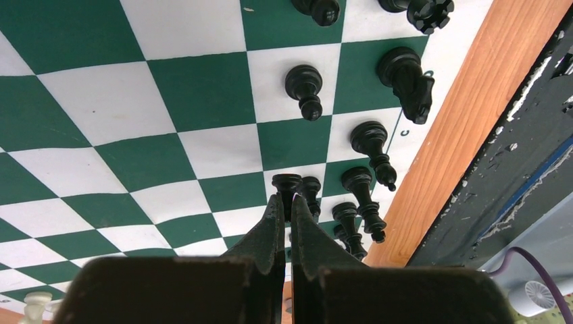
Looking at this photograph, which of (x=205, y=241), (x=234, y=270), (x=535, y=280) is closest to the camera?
(x=234, y=270)

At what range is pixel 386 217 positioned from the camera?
0.246 metres

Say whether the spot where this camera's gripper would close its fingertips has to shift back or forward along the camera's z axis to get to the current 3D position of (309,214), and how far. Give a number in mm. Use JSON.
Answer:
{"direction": "back", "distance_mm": 38}

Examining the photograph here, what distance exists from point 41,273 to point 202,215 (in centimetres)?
14.1

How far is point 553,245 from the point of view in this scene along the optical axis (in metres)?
0.385

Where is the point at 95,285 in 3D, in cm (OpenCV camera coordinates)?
(-2.2, 1.3, 3.2)

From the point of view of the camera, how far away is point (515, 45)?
131mm

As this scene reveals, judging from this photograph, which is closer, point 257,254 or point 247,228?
point 257,254

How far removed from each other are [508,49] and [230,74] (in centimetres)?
12.5

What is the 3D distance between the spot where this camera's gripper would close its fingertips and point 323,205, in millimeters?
66

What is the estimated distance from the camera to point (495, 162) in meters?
0.209

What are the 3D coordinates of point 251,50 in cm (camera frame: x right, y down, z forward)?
(-1.5, -4.3, 11.0)

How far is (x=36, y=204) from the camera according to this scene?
6.19 inches

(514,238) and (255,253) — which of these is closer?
(255,253)

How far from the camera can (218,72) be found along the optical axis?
0.115 meters

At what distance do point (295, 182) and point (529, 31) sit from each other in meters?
0.129

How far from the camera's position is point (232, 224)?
0.209 meters

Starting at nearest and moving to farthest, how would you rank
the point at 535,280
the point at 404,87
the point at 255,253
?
the point at 255,253, the point at 404,87, the point at 535,280

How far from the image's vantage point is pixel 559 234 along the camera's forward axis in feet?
1.154

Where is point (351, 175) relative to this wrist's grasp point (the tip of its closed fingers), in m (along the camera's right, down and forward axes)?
(0.037, -0.011, 0.029)

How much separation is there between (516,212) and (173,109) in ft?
1.024

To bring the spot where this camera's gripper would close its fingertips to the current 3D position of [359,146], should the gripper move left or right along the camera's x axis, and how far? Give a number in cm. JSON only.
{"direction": "right", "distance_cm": 3.7}

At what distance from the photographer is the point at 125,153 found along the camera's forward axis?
0.457 ft

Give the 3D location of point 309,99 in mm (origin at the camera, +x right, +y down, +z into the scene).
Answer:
(7, -25, 111)

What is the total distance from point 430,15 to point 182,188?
0.145m

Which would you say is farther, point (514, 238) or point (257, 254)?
point (514, 238)

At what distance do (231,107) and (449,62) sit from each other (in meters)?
0.099
